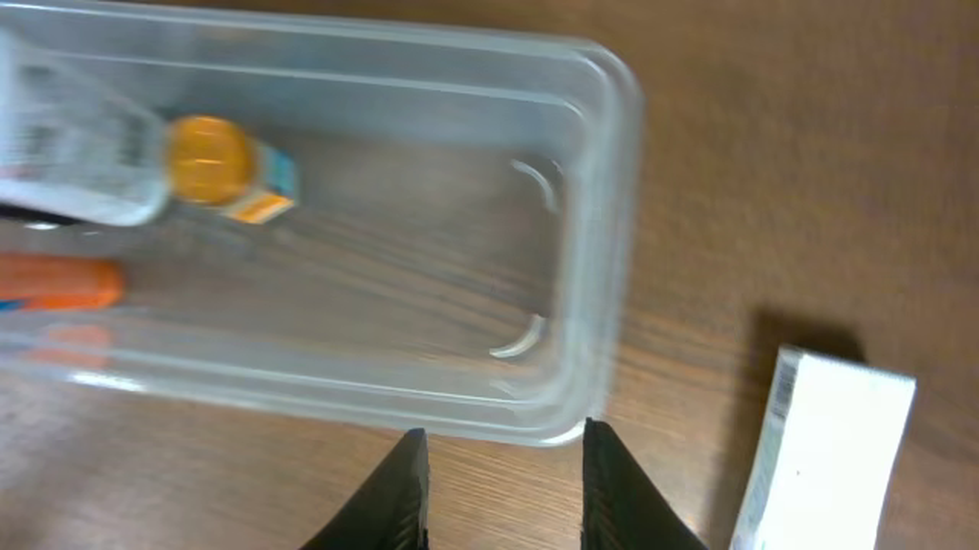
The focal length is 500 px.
- quick check: the orange tube at <46, 281> left or right of the tool tip
= left
- How much does the wrist need to advance for the fingertips to be even with the orange tube at <46, 281>, in meters? No need to be exact.
= 0.13
